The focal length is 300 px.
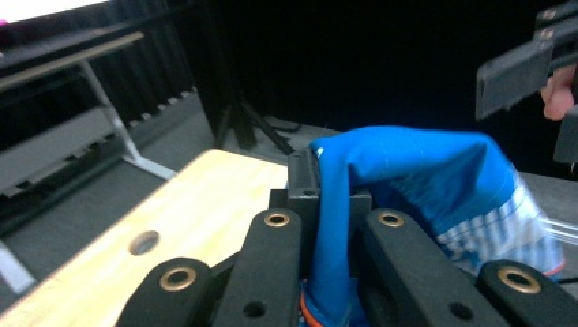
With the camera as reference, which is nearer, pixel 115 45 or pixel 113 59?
pixel 115 45

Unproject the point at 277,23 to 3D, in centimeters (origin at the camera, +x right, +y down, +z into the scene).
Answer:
(-5.6, -66.4, 139.9)

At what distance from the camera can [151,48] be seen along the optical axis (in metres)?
2.158

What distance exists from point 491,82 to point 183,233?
0.453 metres

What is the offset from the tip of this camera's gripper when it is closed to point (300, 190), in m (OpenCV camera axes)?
(-0.006, 0.000, -0.028)

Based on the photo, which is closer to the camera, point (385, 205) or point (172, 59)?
point (385, 205)

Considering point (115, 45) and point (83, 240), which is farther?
point (83, 240)

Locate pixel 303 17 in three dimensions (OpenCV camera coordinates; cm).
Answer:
(6.3, -65.4, 131.2)

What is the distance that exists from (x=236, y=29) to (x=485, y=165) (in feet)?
5.304

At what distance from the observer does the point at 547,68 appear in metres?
0.146

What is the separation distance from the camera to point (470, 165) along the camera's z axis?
9.2 cm

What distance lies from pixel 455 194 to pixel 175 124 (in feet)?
7.415

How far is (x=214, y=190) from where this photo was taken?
549 millimetres

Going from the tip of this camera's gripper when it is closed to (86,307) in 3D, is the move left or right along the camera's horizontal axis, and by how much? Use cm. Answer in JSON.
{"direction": "left", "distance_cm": 28.1}

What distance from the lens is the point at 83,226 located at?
1417 mm

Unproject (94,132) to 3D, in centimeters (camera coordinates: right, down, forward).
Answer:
(-105.1, -16.8, 159.0)

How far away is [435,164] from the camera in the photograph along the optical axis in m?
0.090

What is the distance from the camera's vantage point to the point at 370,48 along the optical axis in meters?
1.244

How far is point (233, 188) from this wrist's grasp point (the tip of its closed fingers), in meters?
0.448

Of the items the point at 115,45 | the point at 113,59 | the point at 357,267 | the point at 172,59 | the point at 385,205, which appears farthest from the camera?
the point at 172,59

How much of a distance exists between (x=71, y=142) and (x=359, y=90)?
1.475 meters

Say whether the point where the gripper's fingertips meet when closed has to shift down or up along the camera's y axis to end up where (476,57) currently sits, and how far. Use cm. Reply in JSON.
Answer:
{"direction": "up", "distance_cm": 38.8}

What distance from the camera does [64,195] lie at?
1655 mm

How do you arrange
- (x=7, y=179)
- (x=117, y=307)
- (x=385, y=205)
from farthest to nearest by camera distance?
(x=7, y=179), (x=117, y=307), (x=385, y=205)

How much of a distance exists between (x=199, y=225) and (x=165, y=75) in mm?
2153

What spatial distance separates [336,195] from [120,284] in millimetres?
447

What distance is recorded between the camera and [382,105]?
1381 millimetres
